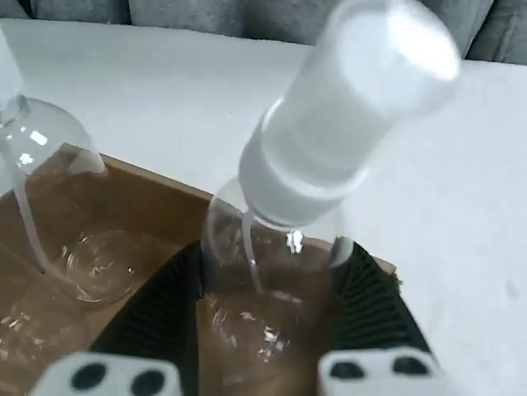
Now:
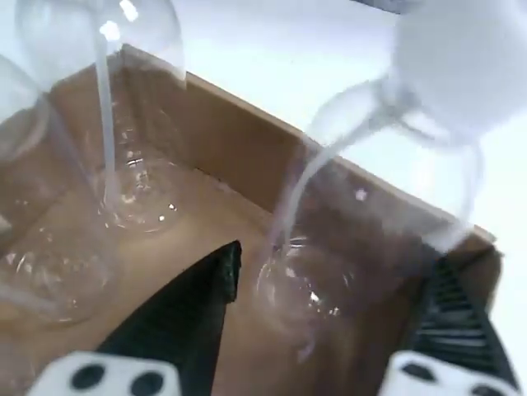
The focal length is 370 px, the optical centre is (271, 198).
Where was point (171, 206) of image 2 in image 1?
[130, 270]
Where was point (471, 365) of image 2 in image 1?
on the gripper
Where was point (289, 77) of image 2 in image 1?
[231, 126]
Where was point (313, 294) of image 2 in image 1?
[268, 332]
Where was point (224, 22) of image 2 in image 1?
[166, 84]
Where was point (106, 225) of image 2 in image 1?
[70, 299]
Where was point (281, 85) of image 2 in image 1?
[223, 134]
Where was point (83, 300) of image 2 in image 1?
hidden
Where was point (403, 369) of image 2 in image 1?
on the gripper
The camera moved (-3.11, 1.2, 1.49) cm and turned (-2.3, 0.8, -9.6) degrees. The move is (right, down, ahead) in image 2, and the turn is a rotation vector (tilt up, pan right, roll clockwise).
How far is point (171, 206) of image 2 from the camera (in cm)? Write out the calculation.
In image 1: (130, 270)
Lens distortion: small
With the camera's turn undone = (130, 270) rotated by (2.3, -0.8, 9.6) degrees = (116, 230)
Disparity in x = 116 − 171 = -55 px
Pixels from centre = 116 − 271 = -155 px
Depth = (focal length × move right − pixels from centre × move ahead) / disparity = (370 × (-3.11) − (-155) × 1.49) / (-55) = (-1150.7 − (-230.95)) / (-55) = -919.75 / (-55) = 16.7 cm
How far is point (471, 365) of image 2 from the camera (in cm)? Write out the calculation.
In image 1: it moves with the camera, so can't triangulate
Depth ≈ 7.5 cm
